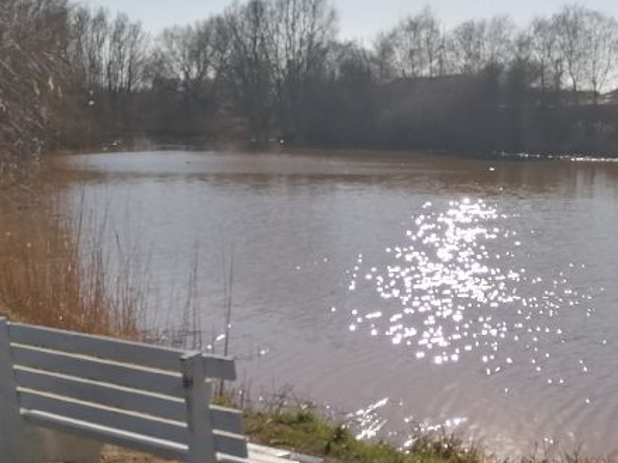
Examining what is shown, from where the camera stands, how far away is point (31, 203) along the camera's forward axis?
16.2 metres

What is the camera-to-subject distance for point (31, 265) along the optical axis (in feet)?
42.1

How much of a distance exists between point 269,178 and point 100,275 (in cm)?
2904

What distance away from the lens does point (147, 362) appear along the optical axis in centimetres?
462

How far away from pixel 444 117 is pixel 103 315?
64620 mm

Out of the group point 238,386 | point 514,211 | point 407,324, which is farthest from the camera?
point 514,211

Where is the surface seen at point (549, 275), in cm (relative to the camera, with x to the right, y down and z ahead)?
(390, 71, 1976)

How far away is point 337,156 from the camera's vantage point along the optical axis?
64922 millimetres

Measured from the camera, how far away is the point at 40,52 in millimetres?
16854

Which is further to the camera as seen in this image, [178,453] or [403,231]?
[403,231]

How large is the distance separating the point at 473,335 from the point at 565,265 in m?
6.23

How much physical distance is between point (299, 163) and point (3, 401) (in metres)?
49.3

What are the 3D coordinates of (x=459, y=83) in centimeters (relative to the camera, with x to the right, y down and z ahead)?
(962, -941, 7849)

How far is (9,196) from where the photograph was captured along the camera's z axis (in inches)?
626

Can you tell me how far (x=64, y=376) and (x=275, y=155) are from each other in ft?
194

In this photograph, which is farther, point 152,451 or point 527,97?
point 527,97

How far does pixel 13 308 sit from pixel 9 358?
759 cm

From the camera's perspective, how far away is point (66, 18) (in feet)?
60.1

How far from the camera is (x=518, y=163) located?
195 ft

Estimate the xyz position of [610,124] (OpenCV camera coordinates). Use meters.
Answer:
(15.83, -5.63, 64.03)

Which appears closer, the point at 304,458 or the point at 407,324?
the point at 304,458

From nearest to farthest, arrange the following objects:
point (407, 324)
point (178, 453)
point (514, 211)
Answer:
point (178, 453), point (407, 324), point (514, 211)

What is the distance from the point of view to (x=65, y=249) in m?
13.3
